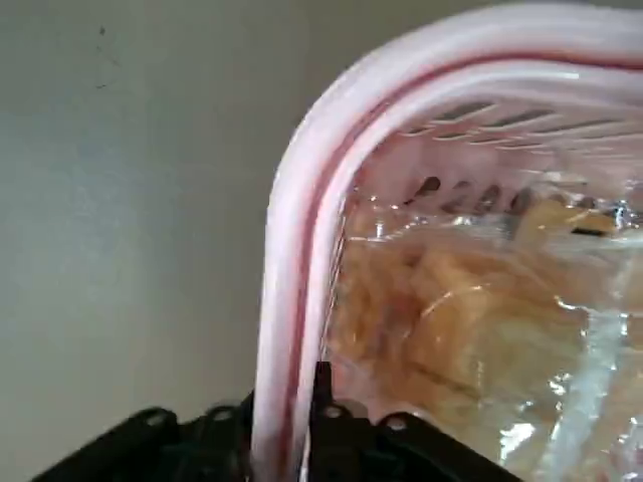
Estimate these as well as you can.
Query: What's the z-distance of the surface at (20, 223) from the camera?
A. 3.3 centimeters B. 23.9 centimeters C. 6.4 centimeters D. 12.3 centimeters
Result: B
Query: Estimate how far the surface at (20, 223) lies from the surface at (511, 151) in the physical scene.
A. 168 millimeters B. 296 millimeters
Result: B
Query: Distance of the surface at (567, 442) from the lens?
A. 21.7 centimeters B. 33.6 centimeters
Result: A
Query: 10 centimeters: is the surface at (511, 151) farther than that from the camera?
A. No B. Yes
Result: B
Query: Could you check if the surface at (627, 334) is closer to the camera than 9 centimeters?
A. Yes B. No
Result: B
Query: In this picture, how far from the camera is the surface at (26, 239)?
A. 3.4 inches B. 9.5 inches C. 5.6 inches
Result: B
